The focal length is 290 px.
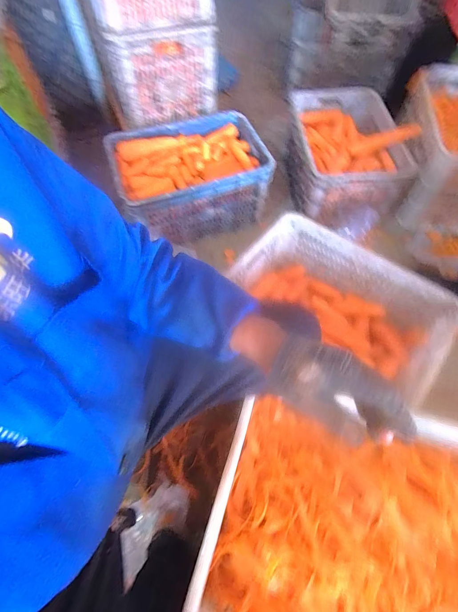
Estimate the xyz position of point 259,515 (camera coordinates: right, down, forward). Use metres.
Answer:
(0.057, 0.383, 0.536)

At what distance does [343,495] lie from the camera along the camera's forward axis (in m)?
0.58

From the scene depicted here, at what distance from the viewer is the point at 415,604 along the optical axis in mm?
499

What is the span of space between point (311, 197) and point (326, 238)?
0.29 m

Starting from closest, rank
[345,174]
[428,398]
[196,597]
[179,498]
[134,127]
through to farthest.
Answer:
1. [196,597]
2. [179,498]
3. [428,398]
4. [345,174]
5. [134,127]

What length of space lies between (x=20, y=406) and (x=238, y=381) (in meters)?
0.29

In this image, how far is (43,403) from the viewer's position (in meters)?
0.21

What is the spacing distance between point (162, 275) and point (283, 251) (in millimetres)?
674

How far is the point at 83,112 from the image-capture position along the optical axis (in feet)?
4.67

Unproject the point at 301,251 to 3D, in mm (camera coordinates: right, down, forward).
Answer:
(229, -173, 928)

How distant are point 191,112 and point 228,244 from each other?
0.51m

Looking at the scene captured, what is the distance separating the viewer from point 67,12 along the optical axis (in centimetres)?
115.1

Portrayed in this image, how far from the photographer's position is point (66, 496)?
24.8 centimetres

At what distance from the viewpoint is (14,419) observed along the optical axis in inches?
7.54

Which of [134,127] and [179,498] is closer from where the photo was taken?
[179,498]

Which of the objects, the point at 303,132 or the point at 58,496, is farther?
the point at 303,132

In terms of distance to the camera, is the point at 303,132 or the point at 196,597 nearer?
the point at 196,597

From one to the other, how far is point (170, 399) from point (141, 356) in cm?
14.0

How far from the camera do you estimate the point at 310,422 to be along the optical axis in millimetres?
672

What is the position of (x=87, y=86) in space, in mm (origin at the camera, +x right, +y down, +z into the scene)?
(-651, -1008, 1343)

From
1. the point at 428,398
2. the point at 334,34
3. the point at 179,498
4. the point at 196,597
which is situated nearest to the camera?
the point at 196,597

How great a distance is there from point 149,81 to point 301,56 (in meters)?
0.94

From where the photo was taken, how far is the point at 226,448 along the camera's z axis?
2.683 ft
